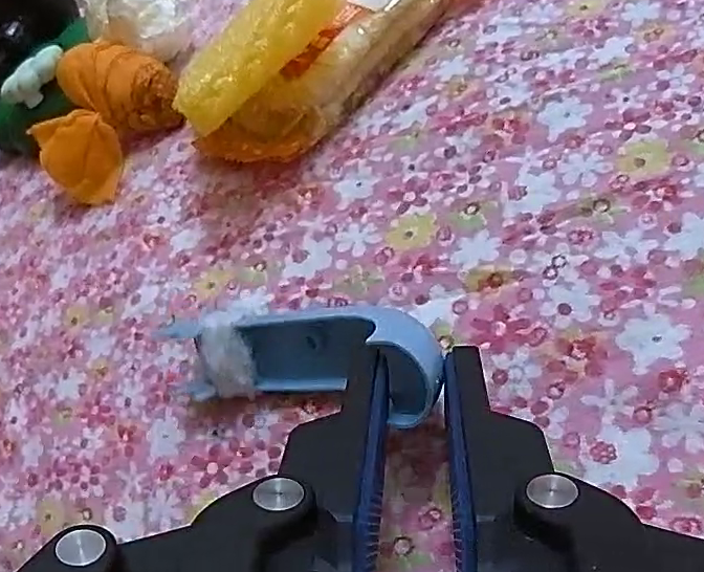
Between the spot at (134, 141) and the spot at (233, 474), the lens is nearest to the spot at (233, 474).
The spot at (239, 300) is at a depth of 0.177 m.
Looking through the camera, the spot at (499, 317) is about 0.139 m away.
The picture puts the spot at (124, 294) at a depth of 0.202 m.
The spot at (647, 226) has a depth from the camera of 0.133 m.
